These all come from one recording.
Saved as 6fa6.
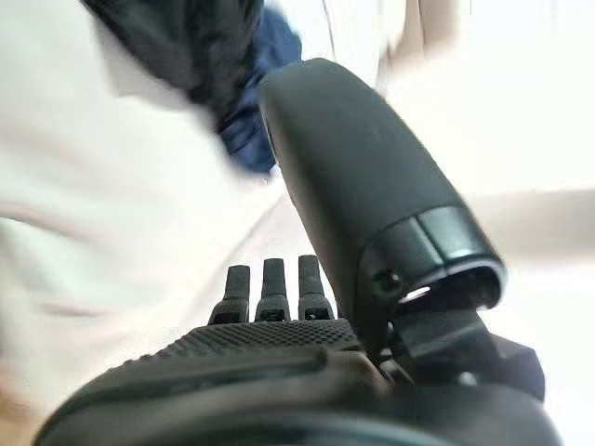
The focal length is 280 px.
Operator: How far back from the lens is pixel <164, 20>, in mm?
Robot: 370 mm
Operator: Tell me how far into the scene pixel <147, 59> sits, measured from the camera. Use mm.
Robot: 372 mm
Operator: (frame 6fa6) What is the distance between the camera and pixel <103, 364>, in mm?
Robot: 531 mm
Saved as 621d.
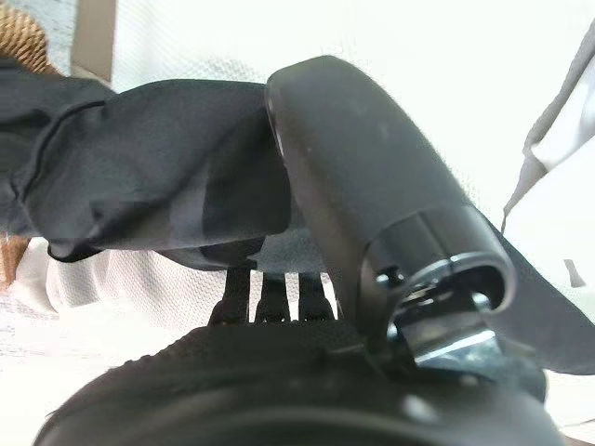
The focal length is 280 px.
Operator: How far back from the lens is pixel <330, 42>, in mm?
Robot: 176 mm
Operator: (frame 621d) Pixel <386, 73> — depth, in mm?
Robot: 177 mm
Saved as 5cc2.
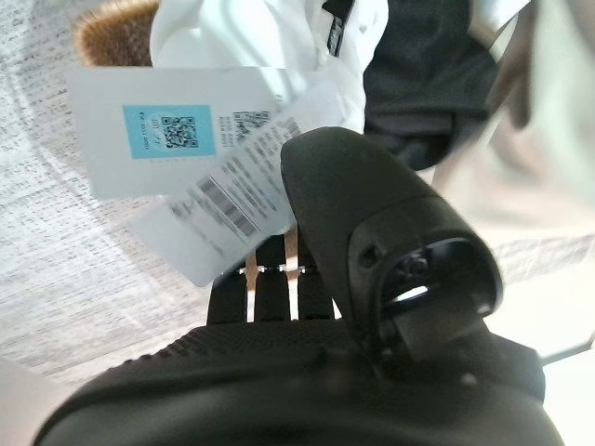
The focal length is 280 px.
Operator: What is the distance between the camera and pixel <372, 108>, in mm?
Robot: 336 mm
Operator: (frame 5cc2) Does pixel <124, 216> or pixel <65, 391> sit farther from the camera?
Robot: Pixel <65, 391>
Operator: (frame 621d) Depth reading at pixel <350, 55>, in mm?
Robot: 176 mm
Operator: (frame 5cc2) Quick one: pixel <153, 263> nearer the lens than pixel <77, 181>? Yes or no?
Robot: No
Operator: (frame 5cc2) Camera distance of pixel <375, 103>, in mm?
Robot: 334 mm
